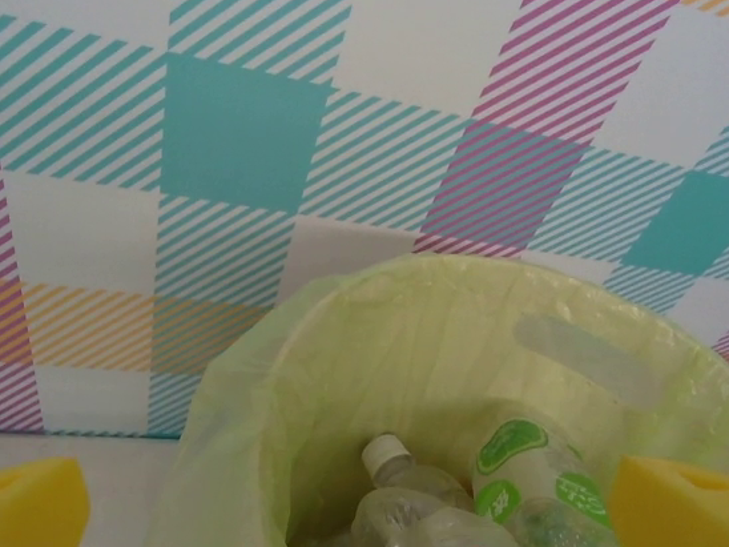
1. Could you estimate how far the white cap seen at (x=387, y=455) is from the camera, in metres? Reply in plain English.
The range from the camera to the white cap seen at (x=387, y=455) is 0.303 metres.
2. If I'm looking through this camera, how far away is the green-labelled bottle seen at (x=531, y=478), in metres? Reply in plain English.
The camera's distance to the green-labelled bottle seen at (x=531, y=478) comes out to 0.264 metres.
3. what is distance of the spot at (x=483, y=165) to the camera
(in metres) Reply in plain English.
Looking through the camera, the spot at (x=483, y=165) is about 0.344 metres away.
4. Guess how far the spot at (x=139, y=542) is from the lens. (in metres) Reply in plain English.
Along the camera's viewing axis, the spot at (x=139, y=542) is 0.393 metres out.
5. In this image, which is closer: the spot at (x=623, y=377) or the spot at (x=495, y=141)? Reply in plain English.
Depth-wise, of the spot at (x=623, y=377) and the spot at (x=495, y=141), the nearer is the spot at (x=623, y=377).
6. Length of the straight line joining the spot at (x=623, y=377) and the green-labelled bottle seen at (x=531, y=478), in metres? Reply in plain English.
The 3D distance between the spot at (x=623, y=377) and the green-labelled bottle seen at (x=531, y=478) comes to 0.079 metres.
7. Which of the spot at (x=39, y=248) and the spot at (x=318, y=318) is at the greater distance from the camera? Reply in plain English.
Of the two, the spot at (x=39, y=248) and the spot at (x=318, y=318), the farther is the spot at (x=39, y=248).
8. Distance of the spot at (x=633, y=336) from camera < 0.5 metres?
yes
